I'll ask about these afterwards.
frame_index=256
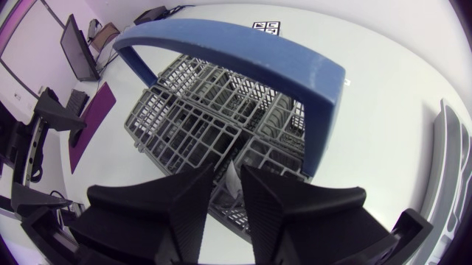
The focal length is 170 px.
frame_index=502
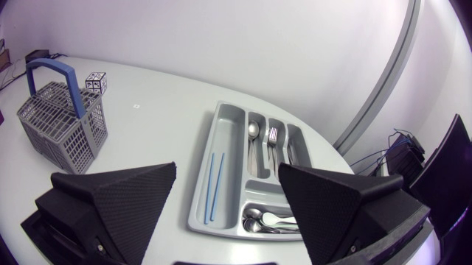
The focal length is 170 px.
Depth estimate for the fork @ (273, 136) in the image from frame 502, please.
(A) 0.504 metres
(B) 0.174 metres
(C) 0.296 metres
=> A
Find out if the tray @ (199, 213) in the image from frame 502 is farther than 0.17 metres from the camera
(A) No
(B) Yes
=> B
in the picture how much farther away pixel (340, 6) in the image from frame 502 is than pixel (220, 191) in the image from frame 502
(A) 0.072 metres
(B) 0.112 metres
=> B
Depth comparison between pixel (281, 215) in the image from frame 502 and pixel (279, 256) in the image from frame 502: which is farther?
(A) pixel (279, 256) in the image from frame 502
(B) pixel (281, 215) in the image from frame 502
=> B
